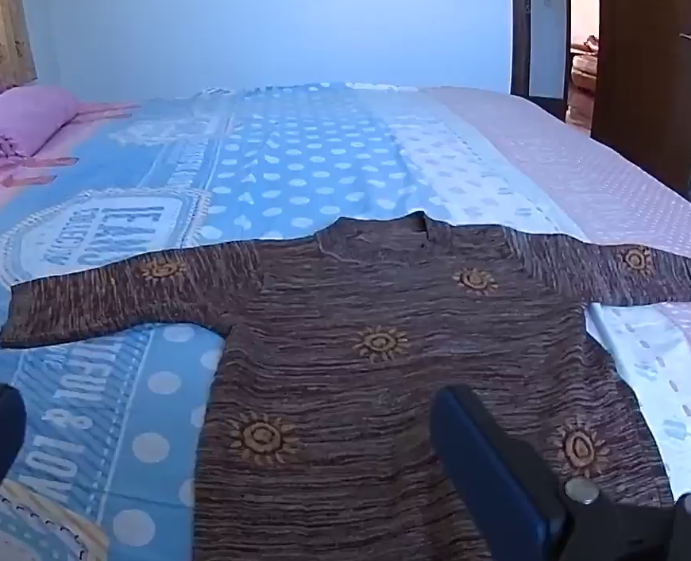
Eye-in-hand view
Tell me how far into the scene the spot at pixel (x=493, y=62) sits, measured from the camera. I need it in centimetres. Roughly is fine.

That's 243 centimetres.

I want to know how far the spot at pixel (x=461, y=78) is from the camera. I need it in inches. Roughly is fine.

97 inches, roughly.

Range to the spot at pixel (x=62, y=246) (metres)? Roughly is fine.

About 0.60 metres from the camera.

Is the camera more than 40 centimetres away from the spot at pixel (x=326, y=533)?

no

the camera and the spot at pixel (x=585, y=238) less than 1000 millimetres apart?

yes

